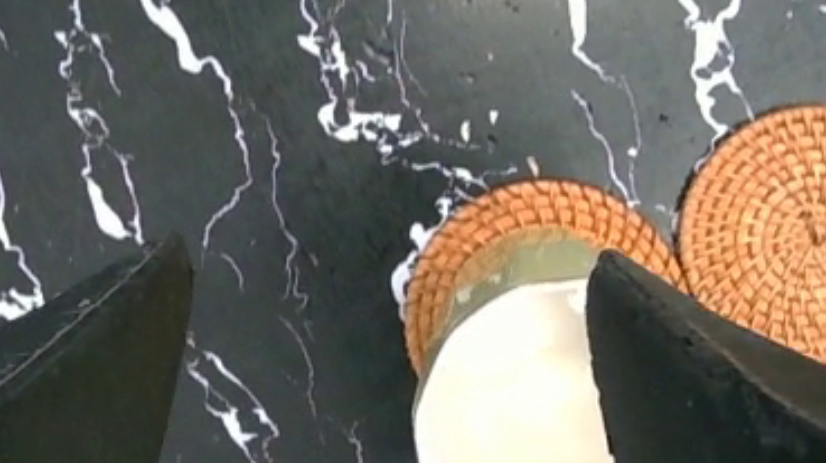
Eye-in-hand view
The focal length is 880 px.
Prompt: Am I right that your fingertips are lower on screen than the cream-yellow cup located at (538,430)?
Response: no

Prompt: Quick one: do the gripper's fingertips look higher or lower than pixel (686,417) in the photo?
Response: higher

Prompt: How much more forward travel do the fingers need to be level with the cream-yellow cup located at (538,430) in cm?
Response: 0.8

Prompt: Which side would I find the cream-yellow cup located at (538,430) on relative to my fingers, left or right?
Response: right

